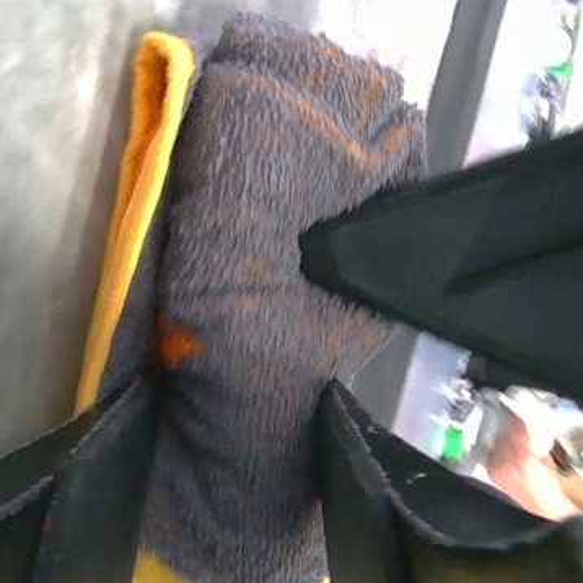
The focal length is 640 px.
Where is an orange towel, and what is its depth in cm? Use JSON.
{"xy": [245, 245], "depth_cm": 12.5}
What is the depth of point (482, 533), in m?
0.066
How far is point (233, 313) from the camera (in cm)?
12.7
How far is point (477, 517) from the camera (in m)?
0.071
